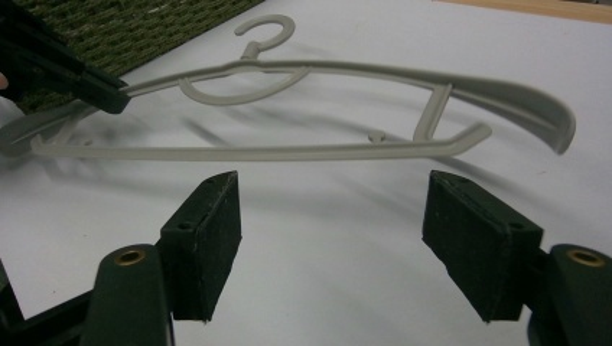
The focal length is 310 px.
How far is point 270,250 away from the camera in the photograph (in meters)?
0.195

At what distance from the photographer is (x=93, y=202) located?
246 millimetres

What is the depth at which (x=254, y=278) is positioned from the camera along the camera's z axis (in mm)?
184

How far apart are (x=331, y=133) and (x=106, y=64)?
290 mm

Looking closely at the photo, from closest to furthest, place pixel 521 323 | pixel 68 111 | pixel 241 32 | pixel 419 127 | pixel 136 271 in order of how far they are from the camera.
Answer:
1. pixel 136 271
2. pixel 521 323
3. pixel 419 127
4. pixel 68 111
5. pixel 241 32

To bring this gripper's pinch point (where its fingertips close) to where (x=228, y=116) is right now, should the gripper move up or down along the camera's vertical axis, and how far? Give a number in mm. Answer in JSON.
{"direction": "up", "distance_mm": 60}

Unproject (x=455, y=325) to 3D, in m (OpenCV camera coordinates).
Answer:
(0.073, 0.075, 0.152)

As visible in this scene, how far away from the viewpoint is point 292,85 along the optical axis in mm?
303

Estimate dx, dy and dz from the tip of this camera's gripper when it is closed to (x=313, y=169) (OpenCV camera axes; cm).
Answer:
(-0.3, -0.9, 12.2)

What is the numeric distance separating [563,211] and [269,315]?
180 millimetres

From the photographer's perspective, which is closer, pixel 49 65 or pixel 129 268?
pixel 129 268

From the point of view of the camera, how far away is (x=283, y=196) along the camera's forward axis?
8.74 inches

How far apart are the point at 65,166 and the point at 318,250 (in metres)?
0.248

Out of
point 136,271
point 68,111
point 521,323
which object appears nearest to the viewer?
point 136,271

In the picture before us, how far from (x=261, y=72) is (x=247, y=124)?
0.079 m

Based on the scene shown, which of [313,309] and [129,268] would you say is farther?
[313,309]

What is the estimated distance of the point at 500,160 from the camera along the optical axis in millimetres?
214

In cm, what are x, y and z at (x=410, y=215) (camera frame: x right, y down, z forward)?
(6.6, 2.7, 19.6)

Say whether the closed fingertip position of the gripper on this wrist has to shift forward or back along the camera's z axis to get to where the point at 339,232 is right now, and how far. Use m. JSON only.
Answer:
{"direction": "forward", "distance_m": 0.084}

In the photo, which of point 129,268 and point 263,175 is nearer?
point 129,268

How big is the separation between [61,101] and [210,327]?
0.332m

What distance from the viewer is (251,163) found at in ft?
0.816

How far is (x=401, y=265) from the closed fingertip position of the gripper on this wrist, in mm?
90

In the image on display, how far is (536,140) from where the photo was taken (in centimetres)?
22.0

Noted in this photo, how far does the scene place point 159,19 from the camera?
385 millimetres

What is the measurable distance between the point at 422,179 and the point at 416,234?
43 mm

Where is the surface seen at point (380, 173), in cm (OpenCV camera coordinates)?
(5.3, 0.1, 22.2)
